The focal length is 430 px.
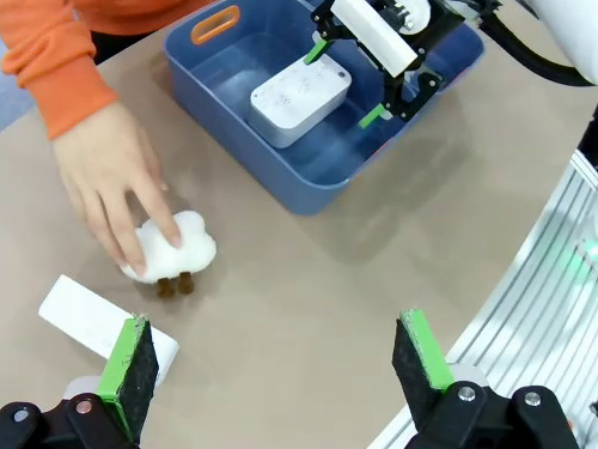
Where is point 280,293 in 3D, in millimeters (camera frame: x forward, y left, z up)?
(484, 20, -78)

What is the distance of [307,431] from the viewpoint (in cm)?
43.4

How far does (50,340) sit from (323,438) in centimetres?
31.7

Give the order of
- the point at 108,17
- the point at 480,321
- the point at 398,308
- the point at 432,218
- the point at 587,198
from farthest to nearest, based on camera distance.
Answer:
the point at 587,198 → the point at 480,321 → the point at 108,17 → the point at 432,218 → the point at 398,308

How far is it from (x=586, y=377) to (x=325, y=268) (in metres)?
0.62

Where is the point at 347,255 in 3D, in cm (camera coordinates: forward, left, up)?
(51.6, -5.8, -3.7)

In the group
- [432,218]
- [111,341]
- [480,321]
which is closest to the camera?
[111,341]

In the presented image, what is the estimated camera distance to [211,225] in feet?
1.62

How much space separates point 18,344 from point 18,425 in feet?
1.35

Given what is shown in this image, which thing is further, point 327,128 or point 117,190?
point 327,128

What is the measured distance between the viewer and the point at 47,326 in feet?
1.36

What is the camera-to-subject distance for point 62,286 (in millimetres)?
370

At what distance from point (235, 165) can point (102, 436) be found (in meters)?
0.46

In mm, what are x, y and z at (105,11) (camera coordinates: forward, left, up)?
(579, 302, 335)

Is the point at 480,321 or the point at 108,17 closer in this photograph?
the point at 108,17

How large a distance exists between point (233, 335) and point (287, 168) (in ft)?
0.62

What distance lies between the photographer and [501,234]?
22.62 inches

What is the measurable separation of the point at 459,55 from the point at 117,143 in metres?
0.54

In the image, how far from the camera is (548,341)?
2.273 ft

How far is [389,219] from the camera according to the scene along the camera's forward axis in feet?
1.79

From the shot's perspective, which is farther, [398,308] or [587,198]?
[587,198]

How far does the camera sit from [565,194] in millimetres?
824

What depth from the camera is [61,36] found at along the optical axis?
1.107ft
